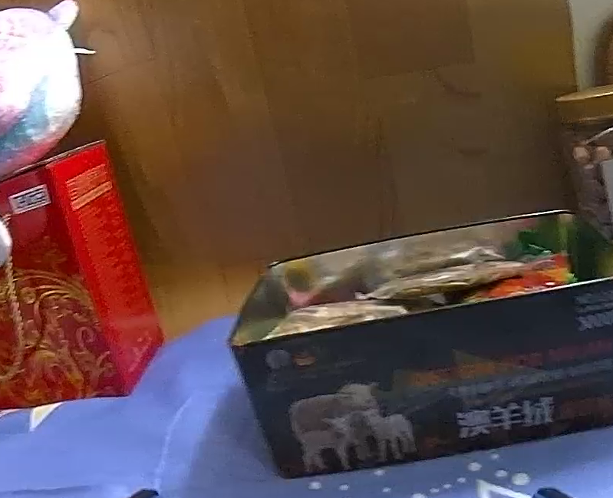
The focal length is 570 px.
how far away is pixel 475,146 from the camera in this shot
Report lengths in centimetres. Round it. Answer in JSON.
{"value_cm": 47}

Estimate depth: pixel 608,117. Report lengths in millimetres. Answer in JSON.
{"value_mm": 370}

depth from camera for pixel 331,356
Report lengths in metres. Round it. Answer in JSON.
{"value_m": 0.26}

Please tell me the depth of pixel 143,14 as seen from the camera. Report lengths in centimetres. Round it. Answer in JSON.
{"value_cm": 45}

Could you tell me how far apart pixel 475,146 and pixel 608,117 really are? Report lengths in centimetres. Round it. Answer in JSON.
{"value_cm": 13}

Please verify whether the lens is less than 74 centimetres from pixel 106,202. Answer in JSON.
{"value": true}

